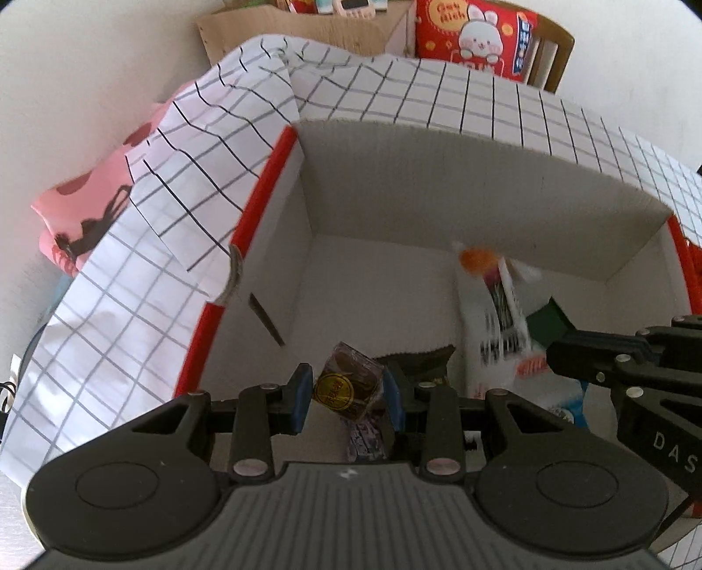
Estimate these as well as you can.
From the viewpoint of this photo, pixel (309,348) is 8.9 inches away.
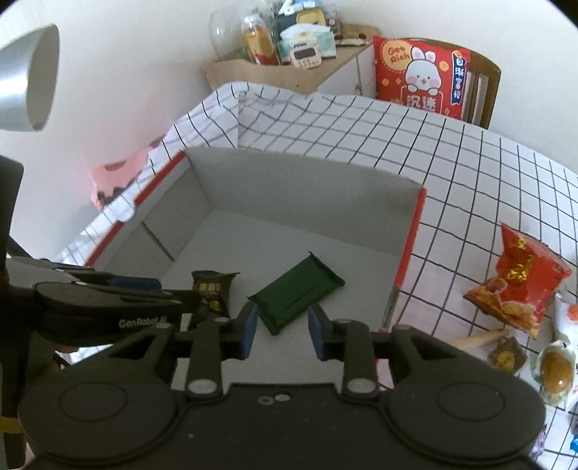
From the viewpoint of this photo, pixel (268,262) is 12.1 inches away.
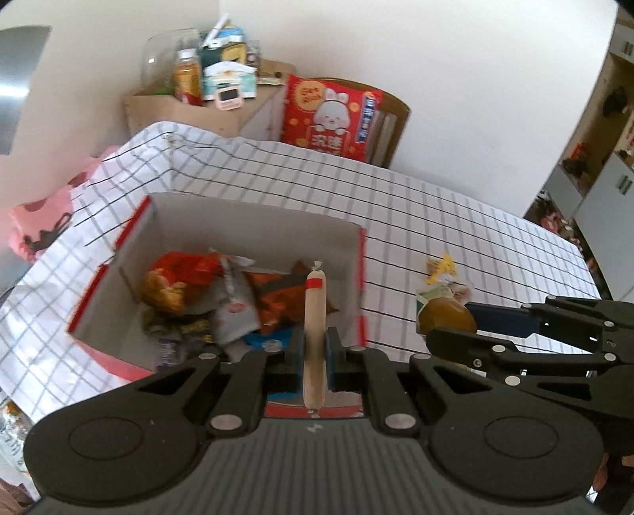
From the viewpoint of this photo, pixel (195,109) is 23.5 inches away.
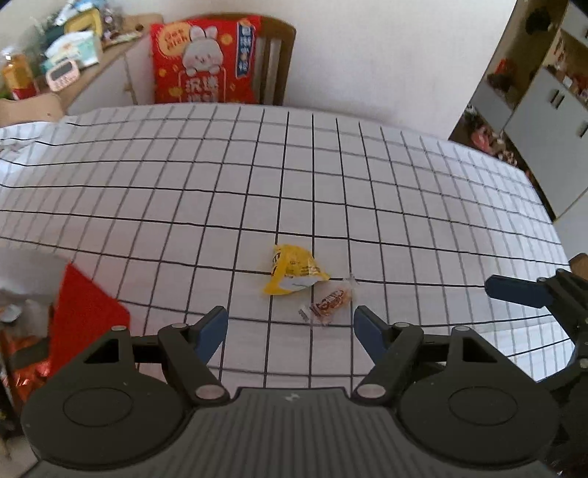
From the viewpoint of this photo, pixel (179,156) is 13.0 inches away.
